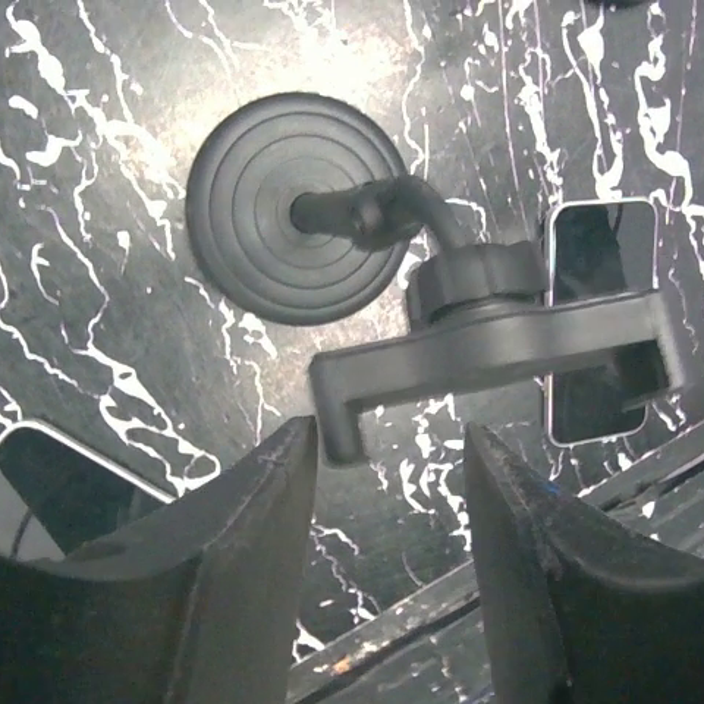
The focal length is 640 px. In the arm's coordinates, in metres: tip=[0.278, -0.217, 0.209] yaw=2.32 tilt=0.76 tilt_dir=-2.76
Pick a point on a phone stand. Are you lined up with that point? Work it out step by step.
Phone stand: at (319, 157)
Going straight down, the gripper lands at: (269, 327)
Offset right in the picture ≈ 0.026 m
Offset up in the picture ≈ 0.085 m
Picture right, in the arm's axes = (cos(yaw), sin(yaw)) = (cos(2.32), sin(2.32)) = (-0.681, 0.732)
Picture up, in the arm's axes = (-sin(yaw), cos(yaw)) = (-0.732, -0.681)
Move = offset right × picture right + offset up × picture up = 0.026 × (-0.681, 0.732) + 0.085 × (-0.732, -0.681) = (-0.080, -0.039) m
Goal = tip + move = (0.278, -0.217) + (-0.080, -0.039) = (0.198, -0.256) m
Length of the move = √((-0.080)² + (-0.039)²) = 0.089 m
Lined up (within 0.02 m)? 0.089 ≥ 0.02, so no
